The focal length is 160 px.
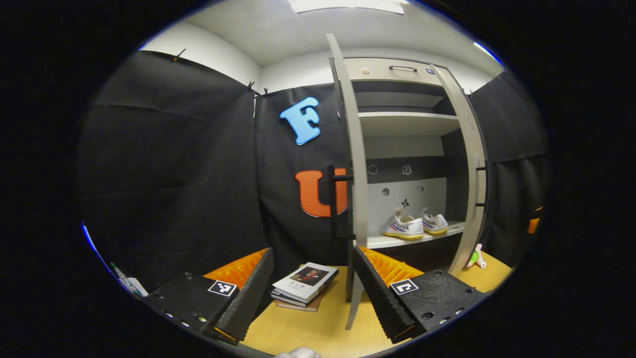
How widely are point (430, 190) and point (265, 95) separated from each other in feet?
4.007

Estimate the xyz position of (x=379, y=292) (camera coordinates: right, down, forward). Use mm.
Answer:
(40, 81, 71)

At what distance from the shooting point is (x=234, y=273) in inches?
3.40

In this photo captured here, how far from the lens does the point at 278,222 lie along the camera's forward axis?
91.2 centimetres

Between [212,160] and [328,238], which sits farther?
[328,238]

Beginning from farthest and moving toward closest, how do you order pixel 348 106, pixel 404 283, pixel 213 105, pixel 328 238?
pixel 328 238
pixel 213 105
pixel 348 106
pixel 404 283

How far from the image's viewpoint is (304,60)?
50.67 inches

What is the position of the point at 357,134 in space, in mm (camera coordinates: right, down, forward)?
(49, -63, 181)

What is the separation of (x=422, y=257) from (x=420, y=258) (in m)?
0.013

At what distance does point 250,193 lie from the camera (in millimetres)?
849

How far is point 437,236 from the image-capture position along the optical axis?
0.362 metres

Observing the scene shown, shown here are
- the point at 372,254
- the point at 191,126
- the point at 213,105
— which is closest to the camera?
the point at 372,254

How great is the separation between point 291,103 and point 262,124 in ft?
0.826

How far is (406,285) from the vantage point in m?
0.062

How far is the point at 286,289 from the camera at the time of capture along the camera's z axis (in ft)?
1.469

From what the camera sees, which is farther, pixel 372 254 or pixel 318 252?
pixel 318 252

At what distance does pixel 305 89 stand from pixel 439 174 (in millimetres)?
994

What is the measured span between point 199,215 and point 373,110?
953 millimetres

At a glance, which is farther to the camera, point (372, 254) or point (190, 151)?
point (190, 151)

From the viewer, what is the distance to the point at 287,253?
89.6 centimetres

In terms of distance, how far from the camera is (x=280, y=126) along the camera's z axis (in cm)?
93.1

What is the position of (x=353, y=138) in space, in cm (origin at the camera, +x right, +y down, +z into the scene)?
(4.4, -5.6, 18.1)

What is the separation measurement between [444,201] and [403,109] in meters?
0.542
